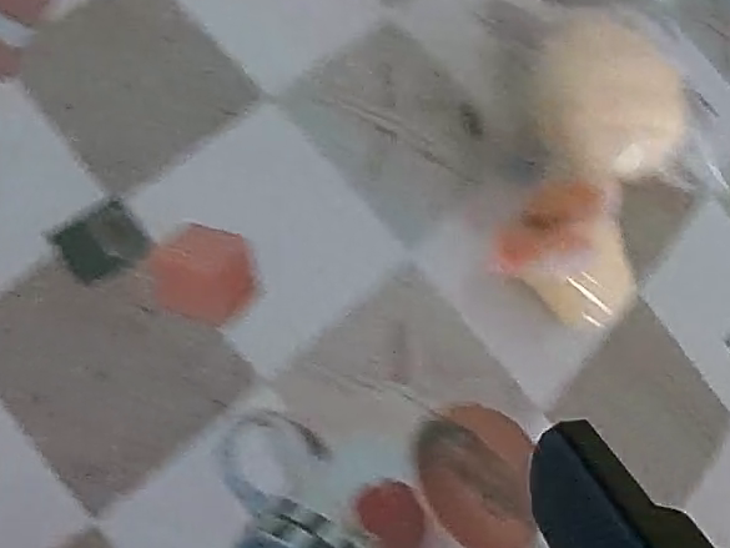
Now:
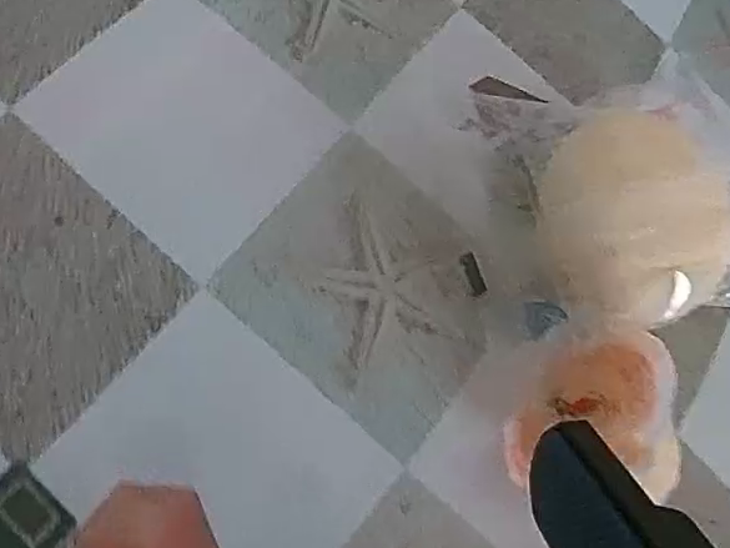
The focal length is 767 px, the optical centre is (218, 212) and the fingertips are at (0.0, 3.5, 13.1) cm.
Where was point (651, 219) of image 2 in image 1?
[612, 86]
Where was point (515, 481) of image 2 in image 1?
[496, 289]
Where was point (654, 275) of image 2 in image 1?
[612, 129]
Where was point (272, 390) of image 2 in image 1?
[312, 177]
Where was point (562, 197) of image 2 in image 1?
[546, 72]
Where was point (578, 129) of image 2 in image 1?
[561, 24]
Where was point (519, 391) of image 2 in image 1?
[504, 217]
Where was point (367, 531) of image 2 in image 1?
[373, 295]
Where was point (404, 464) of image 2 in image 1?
[408, 252]
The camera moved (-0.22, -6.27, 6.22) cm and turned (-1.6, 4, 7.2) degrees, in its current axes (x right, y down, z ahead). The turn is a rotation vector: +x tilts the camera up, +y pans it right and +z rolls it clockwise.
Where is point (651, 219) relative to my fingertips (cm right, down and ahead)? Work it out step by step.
Same point in image 1: (612, 86)
Lens distortion: too large to triangulate
Depth by eye ≈ 16.6 cm
Right of the camera ≈ 10.6 cm
Down from the camera ≈ 0.2 cm
From the fingertips = (right, down, depth) − fingertips = (10.6, 0.2, 16.6) − (0.0, 3.5, 13.1) = (10.6, -3.3, 3.5) cm
Between the fingers? no
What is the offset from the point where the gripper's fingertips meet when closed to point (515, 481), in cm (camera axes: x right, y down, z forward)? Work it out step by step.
Same point in image 1: (496, 289)
Lens distortion: too large to triangulate
Depth by eye ≈ 17.3 cm
Right of the camera ≈ 7.4 cm
Down from the camera ≈ 6.7 cm
From the fingertips = (right, down, depth) − fingertips = (7.4, 6.7, 17.3) − (0.0, 3.5, 13.1) = (7.4, 3.2, 4.2) cm
Between the fingers? no
